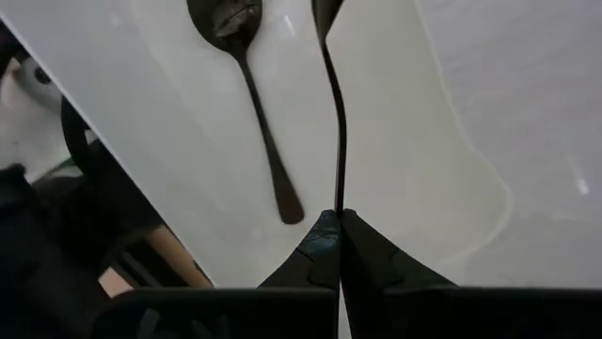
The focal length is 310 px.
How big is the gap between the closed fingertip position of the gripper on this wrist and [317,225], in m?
0.021

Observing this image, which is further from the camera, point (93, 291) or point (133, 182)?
point (133, 182)

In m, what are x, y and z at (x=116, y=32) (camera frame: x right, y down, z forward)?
(-0.104, -0.077, 0.167)

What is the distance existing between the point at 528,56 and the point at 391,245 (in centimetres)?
18.8

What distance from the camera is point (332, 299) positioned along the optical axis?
0.036 meters

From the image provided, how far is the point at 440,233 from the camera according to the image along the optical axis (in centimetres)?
23.5

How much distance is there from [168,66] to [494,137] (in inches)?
8.53

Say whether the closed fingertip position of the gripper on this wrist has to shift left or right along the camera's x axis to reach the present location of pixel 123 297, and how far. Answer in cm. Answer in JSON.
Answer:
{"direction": "left", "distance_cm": 3.1}

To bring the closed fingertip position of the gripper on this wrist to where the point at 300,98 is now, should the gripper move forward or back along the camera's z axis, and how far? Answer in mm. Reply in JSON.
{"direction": "forward", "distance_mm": 78}

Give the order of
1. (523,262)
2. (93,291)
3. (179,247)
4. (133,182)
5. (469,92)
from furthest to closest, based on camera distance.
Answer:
(523,262), (179,247), (469,92), (133,182), (93,291)

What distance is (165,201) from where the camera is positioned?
0.638ft

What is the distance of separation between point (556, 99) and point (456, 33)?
0.085 metres

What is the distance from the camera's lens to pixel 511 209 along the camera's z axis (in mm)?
230

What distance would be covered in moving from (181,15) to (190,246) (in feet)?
0.483

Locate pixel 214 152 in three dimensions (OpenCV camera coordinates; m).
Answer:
(-0.058, -0.013, 0.200)

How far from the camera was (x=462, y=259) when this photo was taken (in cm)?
24.6

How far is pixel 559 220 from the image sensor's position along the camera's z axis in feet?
0.772

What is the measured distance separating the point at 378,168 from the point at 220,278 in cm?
14.0

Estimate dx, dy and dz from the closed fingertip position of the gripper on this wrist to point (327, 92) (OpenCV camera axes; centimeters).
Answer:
(0.5, -6.8, 7.9)

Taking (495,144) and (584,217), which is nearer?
(495,144)

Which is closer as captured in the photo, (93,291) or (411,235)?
(93,291)

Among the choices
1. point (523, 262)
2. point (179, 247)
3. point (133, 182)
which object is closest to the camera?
point (133, 182)

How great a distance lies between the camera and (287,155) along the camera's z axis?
20.0 cm

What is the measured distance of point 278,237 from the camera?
22.4 cm

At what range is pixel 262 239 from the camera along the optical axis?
0.224 m

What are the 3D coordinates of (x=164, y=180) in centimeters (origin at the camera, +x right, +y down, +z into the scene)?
(-9.1, 0.5, 19.7)
